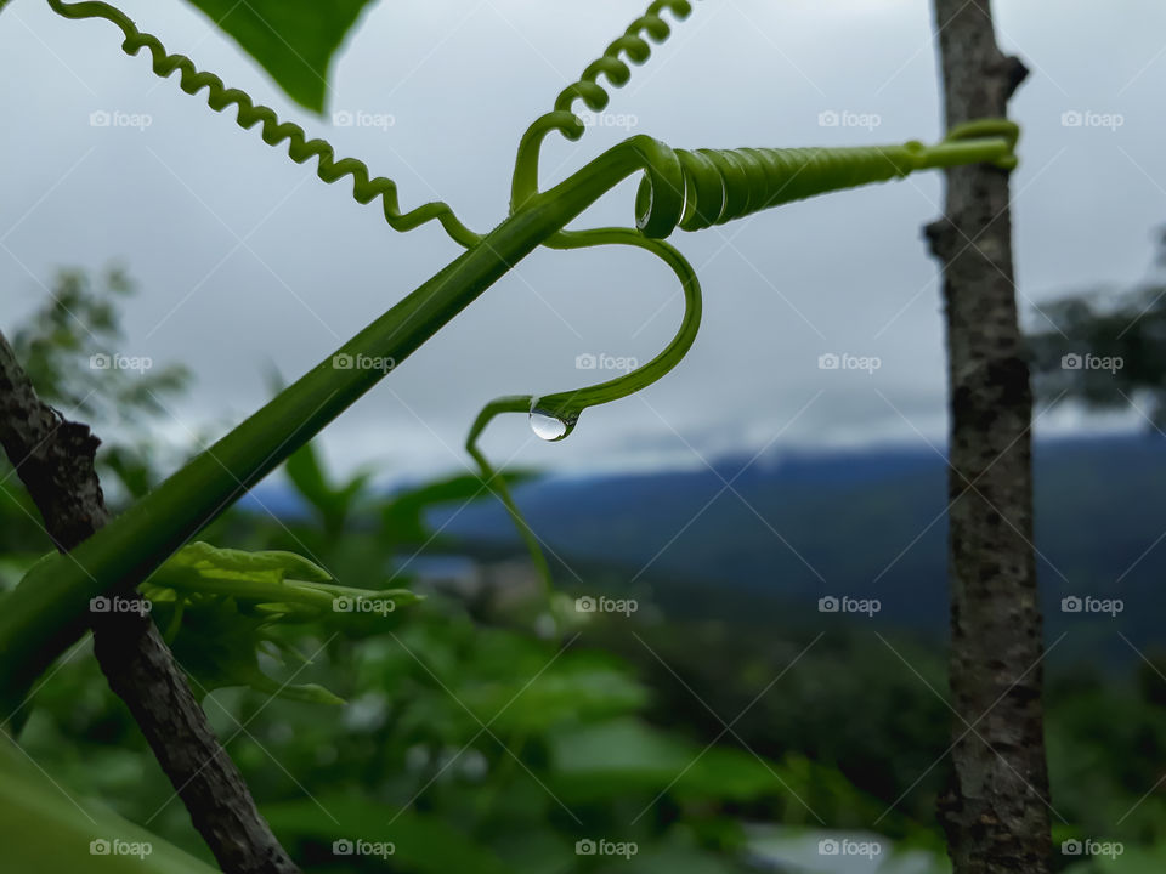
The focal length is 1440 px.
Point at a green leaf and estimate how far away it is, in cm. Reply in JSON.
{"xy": [242, 565], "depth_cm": 15.7}
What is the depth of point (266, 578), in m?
0.158
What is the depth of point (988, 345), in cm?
20.2
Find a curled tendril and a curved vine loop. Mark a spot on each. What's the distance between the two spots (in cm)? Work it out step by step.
Curled tendril: pixel (801, 174), depth ~ 16.6 cm
Curved vine loop: pixel (593, 395), depth ~ 16.2 cm
Gap in the image plane ~ 3.5 cm
Depth gap = 16.6 - 16.2 = 0.4 cm
Total distance = sqrt(gap in the image plane**2 + depth gap**2) = sqrt(3.5**2 + 0.4**2) = 3.5 cm
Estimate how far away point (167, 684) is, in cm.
14.1
